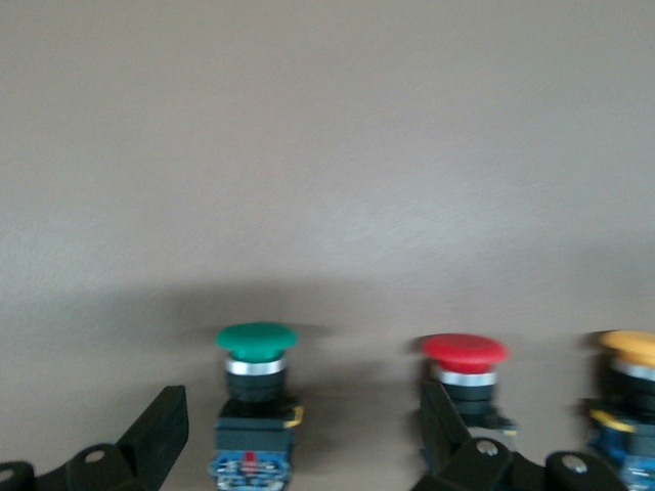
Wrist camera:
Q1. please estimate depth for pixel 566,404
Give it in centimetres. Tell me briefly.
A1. Depth: 20.7 cm.

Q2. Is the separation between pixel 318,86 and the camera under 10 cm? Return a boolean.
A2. false

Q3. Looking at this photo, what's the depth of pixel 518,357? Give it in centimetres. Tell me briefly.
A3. Its depth is about 20.8 cm.

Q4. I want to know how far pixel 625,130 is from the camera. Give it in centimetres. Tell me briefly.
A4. I'd estimate 21.4 cm.

